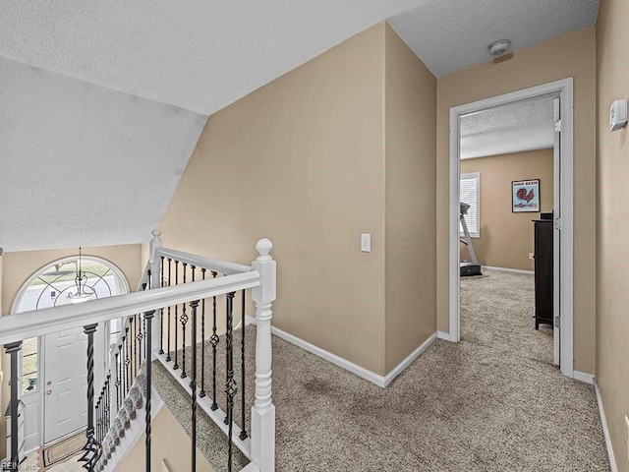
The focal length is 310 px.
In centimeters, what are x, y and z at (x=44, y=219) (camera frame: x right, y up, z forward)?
(-340, 20, 386)

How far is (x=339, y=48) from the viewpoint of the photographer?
2.27m

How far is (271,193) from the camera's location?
2922mm

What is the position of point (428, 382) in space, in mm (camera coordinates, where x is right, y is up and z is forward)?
(790, -1007, 2111)

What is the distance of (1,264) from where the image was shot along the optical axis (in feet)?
15.3

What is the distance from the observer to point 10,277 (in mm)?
4766

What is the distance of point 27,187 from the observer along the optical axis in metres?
3.36

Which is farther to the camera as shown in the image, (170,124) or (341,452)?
(170,124)

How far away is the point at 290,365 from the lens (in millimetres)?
2357

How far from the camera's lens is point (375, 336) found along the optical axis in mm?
2092

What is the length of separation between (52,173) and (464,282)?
5862 millimetres

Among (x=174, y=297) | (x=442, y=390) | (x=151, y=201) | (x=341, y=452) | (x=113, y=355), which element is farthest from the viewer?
(x=151, y=201)

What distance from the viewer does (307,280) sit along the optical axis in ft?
8.50

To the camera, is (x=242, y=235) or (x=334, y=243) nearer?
(x=334, y=243)

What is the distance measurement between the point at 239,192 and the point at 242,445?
95.6 inches

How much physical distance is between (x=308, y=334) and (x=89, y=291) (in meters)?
5.11

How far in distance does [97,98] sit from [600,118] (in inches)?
158

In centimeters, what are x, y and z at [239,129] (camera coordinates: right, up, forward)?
(-81, 116, 332)

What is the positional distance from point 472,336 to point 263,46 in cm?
306

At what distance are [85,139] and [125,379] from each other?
249 centimetres

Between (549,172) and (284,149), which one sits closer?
(284,149)

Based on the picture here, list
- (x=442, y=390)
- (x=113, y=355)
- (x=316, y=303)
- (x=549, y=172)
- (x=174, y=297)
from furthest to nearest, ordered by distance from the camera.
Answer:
(x=549, y=172), (x=113, y=355), (x=316, y=303), (x=442, y=390), (x=174, y=297)

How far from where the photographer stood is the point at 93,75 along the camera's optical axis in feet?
8.77
